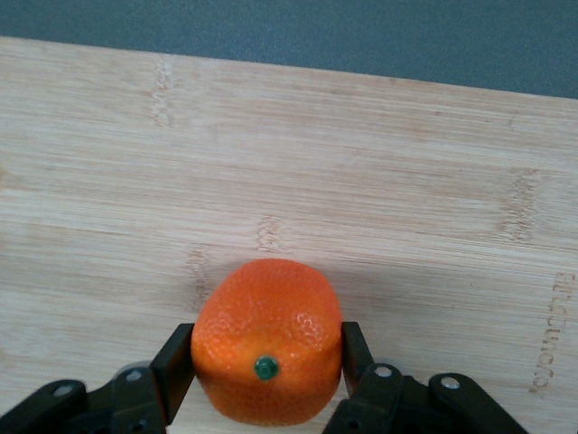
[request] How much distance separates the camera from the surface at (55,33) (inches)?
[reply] 6.9 inches
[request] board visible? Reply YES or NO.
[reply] YES
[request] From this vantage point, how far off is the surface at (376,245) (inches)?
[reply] 7.0 inches
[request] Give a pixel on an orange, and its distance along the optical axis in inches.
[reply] (266,339), 4.9 inches
